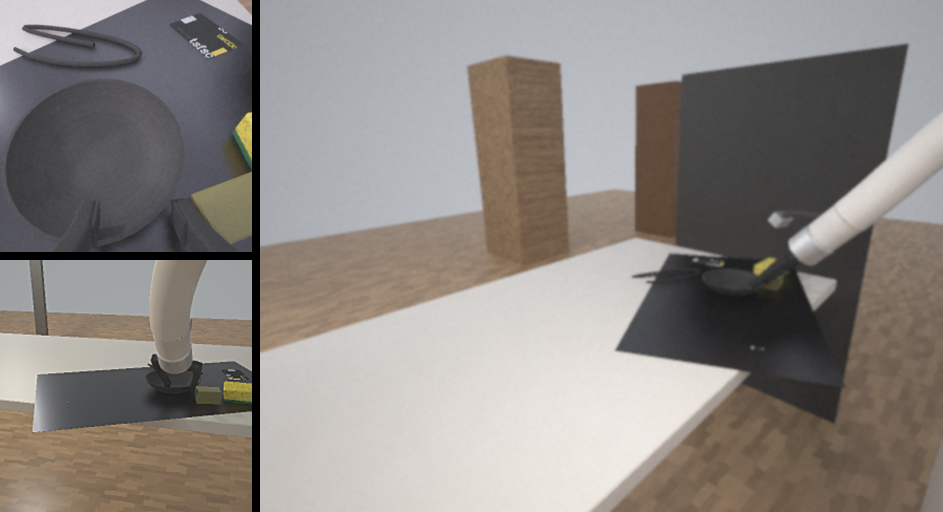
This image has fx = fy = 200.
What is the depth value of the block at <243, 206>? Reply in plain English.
The depth is 12.5 centimetres.
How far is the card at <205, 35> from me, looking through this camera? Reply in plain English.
About 26.6 centimetres.
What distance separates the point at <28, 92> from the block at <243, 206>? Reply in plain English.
Close to 23.1 centimetres.
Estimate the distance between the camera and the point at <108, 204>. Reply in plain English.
Its depth is about 15.4 centimetres.
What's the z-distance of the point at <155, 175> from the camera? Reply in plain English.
Its depth is about 15.8 centimetres.
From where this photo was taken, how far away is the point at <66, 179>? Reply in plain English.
16.9 centimetres.
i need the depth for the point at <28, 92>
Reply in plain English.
The camera is 23.1 centimetres from the point at <28, 92>.
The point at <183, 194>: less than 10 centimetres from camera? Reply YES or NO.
NO
